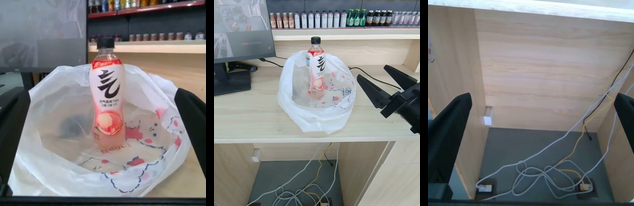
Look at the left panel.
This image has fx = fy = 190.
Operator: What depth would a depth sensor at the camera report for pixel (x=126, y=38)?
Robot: about 208.6 cm
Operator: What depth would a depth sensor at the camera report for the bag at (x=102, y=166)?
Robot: about 32.6 cm
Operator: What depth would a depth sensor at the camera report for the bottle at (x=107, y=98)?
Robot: about 32.7 cm
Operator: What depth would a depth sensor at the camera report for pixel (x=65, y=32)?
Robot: about 55.5 cm
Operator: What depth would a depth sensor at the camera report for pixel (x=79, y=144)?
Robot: about 38.9 cm
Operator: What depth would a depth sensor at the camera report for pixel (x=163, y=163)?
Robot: about 26.4 cm
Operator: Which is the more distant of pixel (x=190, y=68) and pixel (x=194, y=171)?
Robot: pixel (x=190, y=68)
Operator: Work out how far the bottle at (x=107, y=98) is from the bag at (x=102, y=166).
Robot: about 12.0 cm
